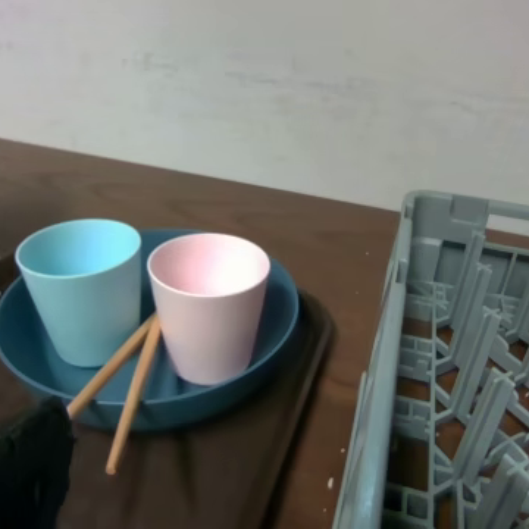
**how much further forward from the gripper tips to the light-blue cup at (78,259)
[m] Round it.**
0.23 m.

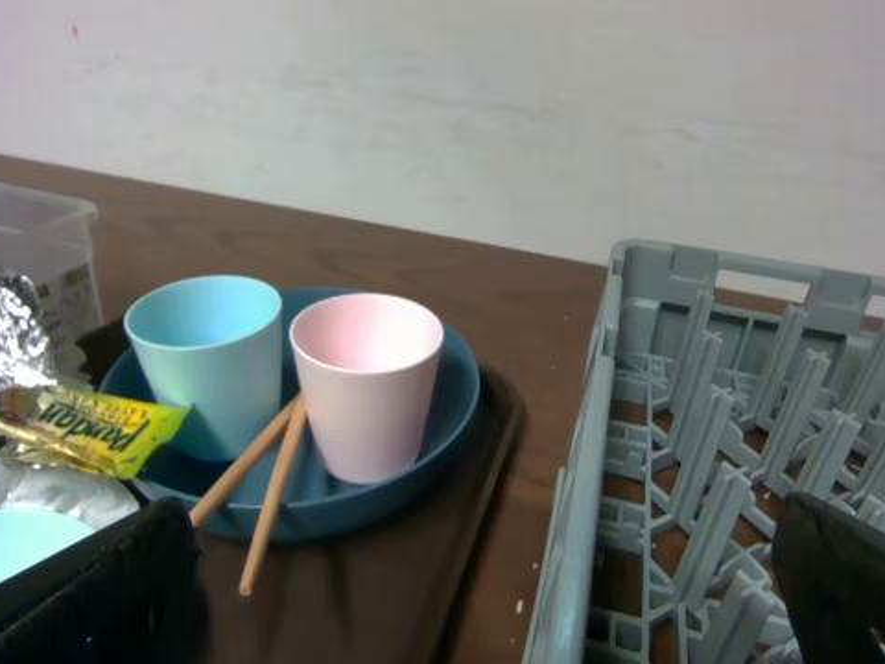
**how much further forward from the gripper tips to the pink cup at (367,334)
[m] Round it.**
0.22 m.

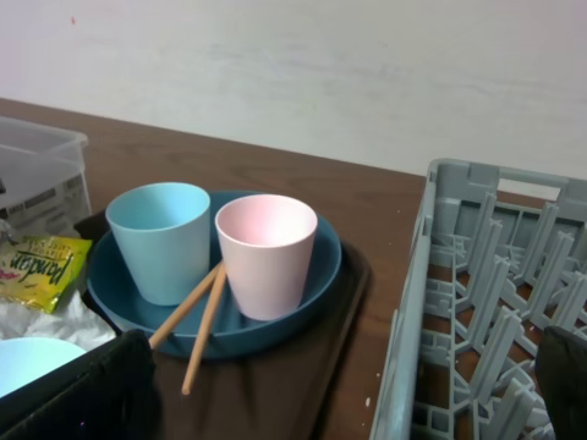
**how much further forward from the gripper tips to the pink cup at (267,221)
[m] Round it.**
0.22 m.

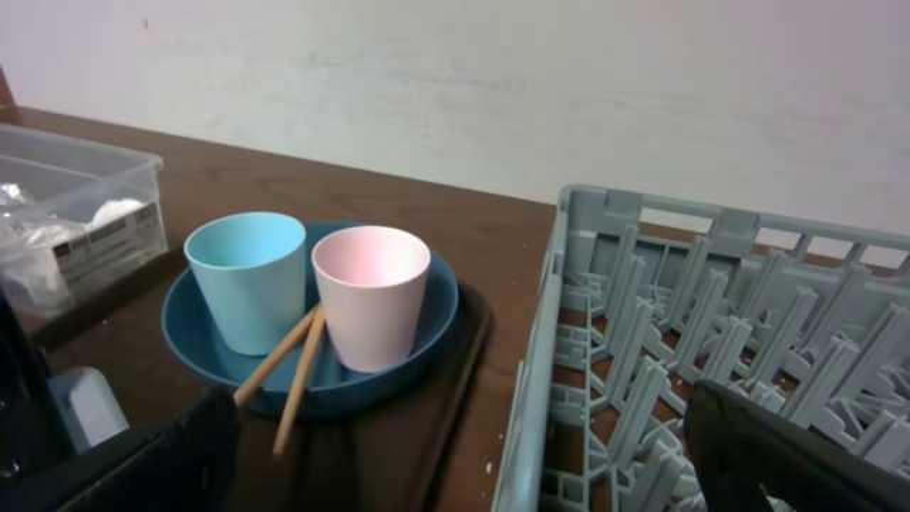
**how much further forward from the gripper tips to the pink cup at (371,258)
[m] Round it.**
0.22 m.

